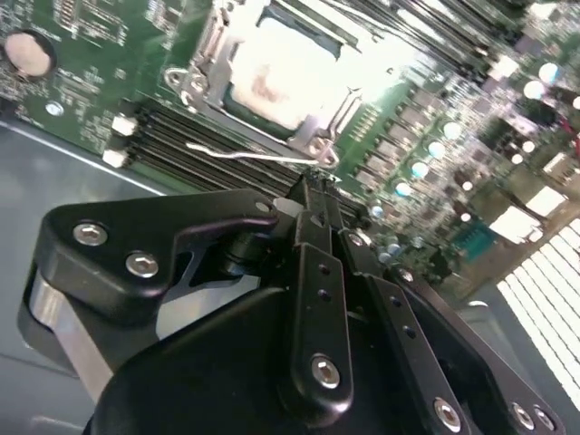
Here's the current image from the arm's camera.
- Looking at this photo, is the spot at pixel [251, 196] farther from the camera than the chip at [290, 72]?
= no
